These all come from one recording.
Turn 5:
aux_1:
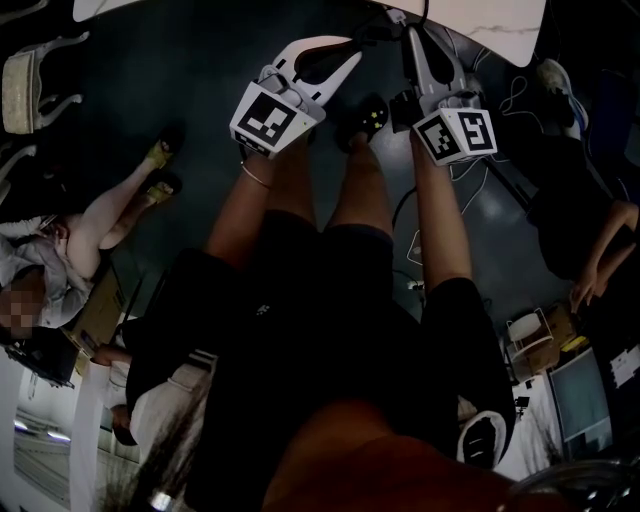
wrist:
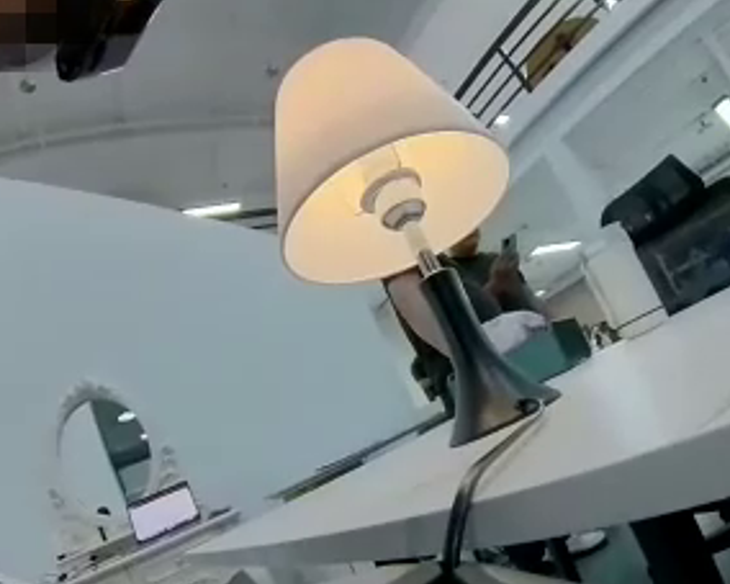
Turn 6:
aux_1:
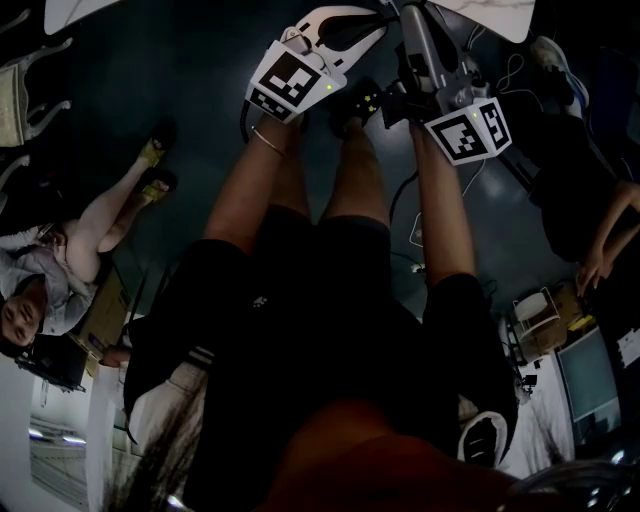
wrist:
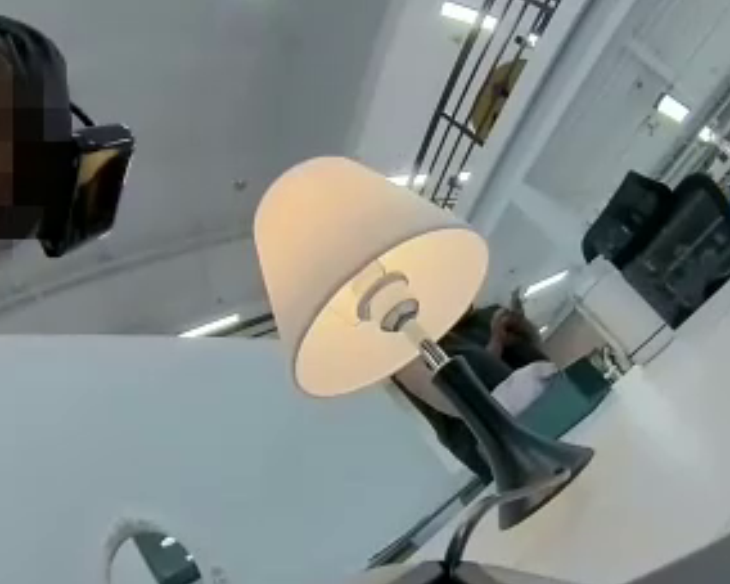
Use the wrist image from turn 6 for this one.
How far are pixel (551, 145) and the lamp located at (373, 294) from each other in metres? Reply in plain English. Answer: Estimated: 3.38 metres.
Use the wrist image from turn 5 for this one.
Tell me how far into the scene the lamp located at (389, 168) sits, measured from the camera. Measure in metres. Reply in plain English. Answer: About 0.33 metres from the camera.
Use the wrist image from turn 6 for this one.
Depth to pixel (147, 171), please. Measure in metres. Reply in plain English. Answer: Roughly 4.90 metres from the viewpoint.
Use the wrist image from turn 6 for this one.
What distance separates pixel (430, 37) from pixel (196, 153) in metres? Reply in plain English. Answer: I get 3.20 metres.
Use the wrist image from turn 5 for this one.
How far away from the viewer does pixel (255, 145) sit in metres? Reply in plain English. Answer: 6.13 metres, roughly.
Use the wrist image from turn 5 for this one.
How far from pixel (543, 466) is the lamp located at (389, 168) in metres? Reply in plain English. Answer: Estimated: 0.29 metres.
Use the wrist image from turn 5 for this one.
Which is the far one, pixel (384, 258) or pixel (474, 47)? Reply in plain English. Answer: The more distant is pixel (474, 47).
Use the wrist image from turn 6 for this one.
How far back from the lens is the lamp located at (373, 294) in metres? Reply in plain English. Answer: Roughly 0.35 metres from the viewpoint.
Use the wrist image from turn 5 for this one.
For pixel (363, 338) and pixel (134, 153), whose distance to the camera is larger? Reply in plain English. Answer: Pixel (134, 153) is further.
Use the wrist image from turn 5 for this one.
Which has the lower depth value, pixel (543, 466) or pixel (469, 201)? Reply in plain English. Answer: Pixel (543, 466) is nearer the lens.
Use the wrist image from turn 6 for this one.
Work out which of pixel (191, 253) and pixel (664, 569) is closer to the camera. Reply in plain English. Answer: Pixel (664, 569), it seems.
